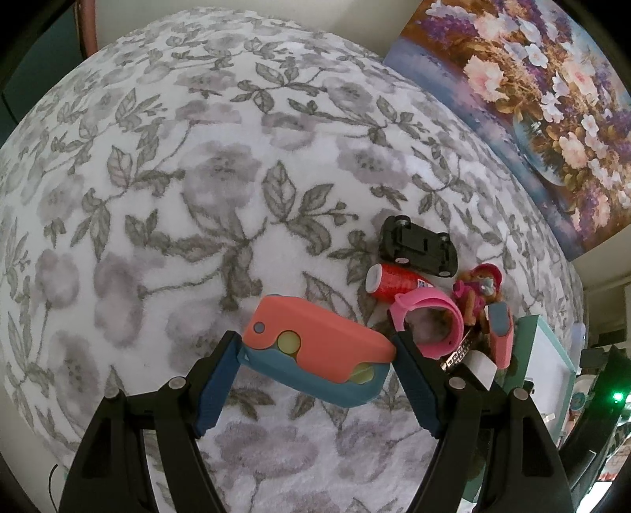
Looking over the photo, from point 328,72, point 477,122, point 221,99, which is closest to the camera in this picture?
point 221,99

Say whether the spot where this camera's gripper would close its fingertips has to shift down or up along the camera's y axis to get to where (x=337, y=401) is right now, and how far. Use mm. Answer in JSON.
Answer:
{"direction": "down", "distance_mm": 27}

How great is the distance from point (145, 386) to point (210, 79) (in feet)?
0.969

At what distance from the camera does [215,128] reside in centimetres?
17.1

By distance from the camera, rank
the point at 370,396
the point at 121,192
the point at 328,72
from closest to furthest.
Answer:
1. the point at 370,396
2. the point at 121,192
3. the point at 328,72

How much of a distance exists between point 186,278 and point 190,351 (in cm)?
4.7

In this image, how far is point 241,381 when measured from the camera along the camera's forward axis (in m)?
0.136

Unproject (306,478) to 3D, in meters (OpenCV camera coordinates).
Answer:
(-0.006, 0.148, 0.127)

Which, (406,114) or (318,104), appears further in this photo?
(406,114)

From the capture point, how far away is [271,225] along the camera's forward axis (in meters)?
0.165

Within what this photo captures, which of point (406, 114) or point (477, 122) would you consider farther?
point (477, 122)

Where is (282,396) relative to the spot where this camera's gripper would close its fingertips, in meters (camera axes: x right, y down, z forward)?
(-0.021, 0.045, 0.009)

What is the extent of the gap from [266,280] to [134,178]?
13.9 centimetres

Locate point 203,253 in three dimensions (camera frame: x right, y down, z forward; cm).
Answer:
(-7.3, -1.2, 14.8)

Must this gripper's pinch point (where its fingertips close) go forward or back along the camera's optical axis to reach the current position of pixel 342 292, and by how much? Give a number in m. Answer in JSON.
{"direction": "forward", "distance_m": 0.037}

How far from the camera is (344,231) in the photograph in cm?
18.0

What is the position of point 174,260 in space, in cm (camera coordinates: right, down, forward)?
(-9.2, -0.7, 14.1)

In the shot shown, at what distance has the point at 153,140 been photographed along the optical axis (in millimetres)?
154

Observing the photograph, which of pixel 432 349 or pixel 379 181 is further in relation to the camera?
pixel 379 181

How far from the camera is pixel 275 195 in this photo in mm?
171

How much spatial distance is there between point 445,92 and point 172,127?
0.399 meters

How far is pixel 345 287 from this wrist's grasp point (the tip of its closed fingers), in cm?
5.0

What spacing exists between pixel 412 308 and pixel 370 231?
7.2cm

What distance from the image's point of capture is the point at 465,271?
0.205 meters

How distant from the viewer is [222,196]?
16.0cm

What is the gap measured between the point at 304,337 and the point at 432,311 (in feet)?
0.427

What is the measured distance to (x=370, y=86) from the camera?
24.7 centimetres
